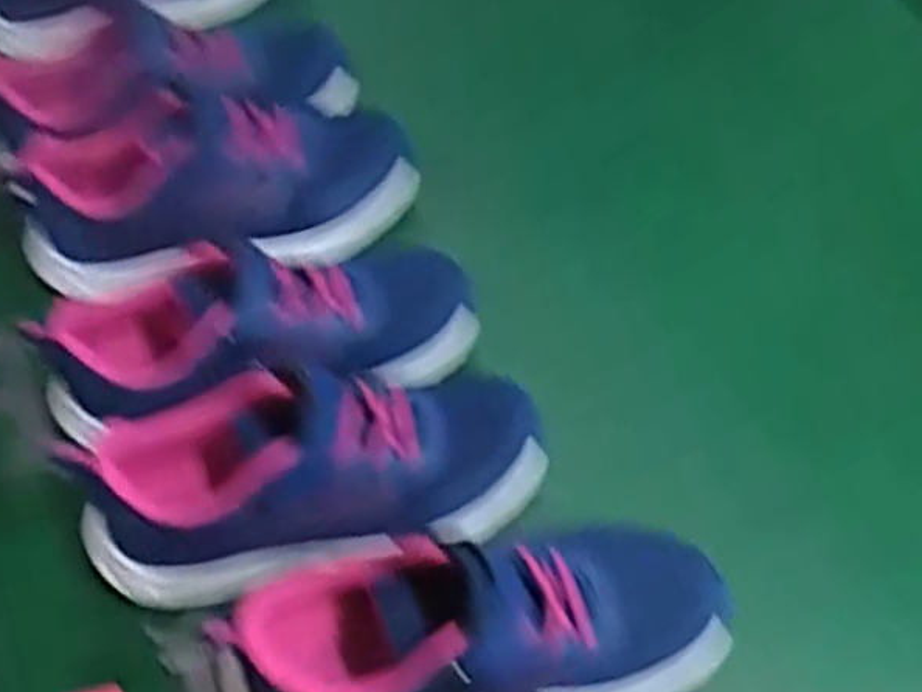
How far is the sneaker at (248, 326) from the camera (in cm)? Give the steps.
Edges: (42, 364), (468, 286)
Physical span across the line of sight ≈ 23.5 cm
Span in the image = √((468 - 42)² + (364 - 286)²) = 433 px
Focal length ≈ 1040 px
Distance from the camera = focal length · physical span / span in the image = 1040 · 23.5 / 433 = 56.4 cm
